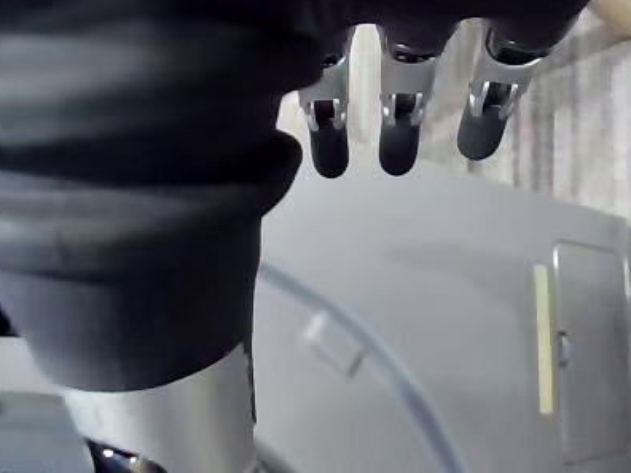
Query: Is it pixel (467, 400) or pixel (265, 250) that's closer to the camera? Tell me briefly.
Result: Of pixel (467, 400) and pixel (265, 250), the camera is closer to pixel (265, 250).
Query: Is it pixel (445, 271) or pixel (348, 27) that's closer to the camera? Tell me briefly.
Result: Of pixel (445, 271) and pixel (348, 27), the camera is closer to pixel (348, 27).
Query: Is it pixel (129, 250) or pixel (2, 451) that's closer to the camera? Tell me briefly.
Result: Of pixel (129, 250) and pixel (2, 451), the camera is closer to pixel (129, 250).
Query: In this picture, how far from the camera is pixel (599, 470)? Tell me briefly.
Result: Pixel (599, 470) lies at roughly 12.5 inches from the camera.
Query: Estimate, in the real 3D scene, the distance from pixel (348, 27) to pixel (445, 271). Tell me briefly.
Result: From pixel (348, 27) to pixel (445, 271) it is 8.5 inches.
Query: What's the distance between pixel (265, 250) and pixel (2, 451)? Tell me briefly.
Result: Measured in 3D, the distance from pixel (265, 250) to pixel (2, 451) is 4.5 inches.
